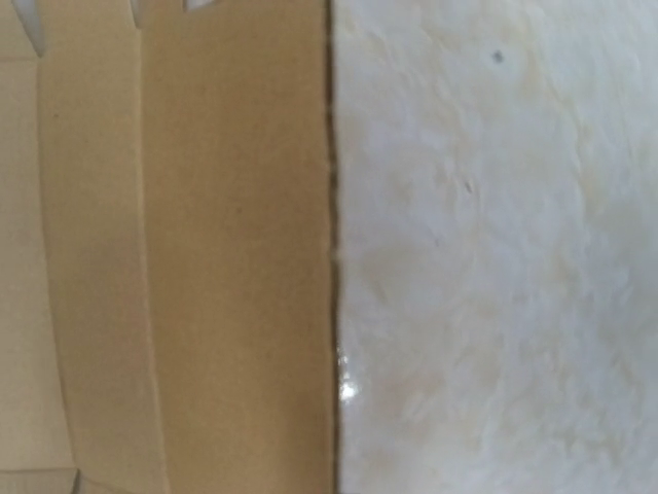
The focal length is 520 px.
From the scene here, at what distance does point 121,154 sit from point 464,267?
0.533ft

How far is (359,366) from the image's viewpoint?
24.1 centimetres

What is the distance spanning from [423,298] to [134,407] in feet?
0.45

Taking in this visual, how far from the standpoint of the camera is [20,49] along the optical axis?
17.7 centimetres

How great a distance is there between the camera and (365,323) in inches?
9.39

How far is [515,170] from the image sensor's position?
0.822 feet

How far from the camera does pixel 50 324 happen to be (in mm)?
193

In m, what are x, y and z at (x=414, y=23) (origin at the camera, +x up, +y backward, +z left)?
(0.102, -0.227, -0.042)

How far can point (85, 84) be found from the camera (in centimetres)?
18.3

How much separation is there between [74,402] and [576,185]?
10.37 inches

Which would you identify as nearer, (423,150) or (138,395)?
(138,395)

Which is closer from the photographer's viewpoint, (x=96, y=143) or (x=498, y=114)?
(x=96, y=143)

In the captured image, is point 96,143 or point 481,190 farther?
point 481,190

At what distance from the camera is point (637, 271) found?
28.3 centimetres

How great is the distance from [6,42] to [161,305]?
0.391 ft

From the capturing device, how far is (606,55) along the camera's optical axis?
25.8cm

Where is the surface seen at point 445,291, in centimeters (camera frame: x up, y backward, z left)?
(-2.1, -24.8, -5.8)
